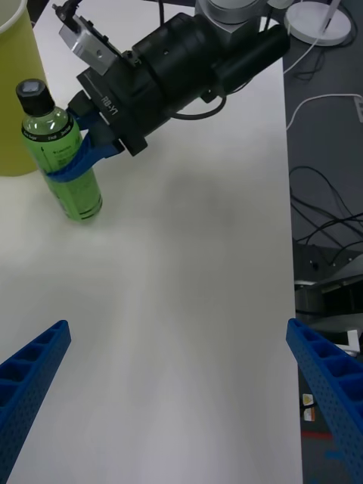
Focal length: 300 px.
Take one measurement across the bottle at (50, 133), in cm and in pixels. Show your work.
Physical size ≈ 19.5 cm
Edges: (24, 80), (92, 216)
Size in the image = √((92 − 24)² + (216 − 80)²) = 152 px
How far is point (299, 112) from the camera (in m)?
1.76
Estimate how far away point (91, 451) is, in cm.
34.0
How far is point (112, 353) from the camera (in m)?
0.38
